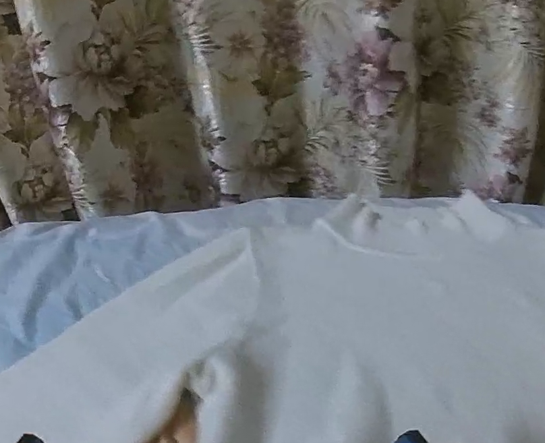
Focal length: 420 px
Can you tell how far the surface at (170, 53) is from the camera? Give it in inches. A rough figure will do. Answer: The surface at (170, 53) sits 24 inches from the camera.
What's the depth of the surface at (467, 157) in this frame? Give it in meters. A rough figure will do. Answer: The distance from the camera to the surface at (467, 157) is 0.61 meters.
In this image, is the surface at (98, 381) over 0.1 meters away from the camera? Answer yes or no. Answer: Yes.
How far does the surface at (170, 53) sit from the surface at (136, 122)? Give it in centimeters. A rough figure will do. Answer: The 3D distance between the surface at (136, 122) and the surface at (170, 53) comes to 12 centimeters.
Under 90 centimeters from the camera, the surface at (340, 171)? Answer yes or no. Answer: Yes.
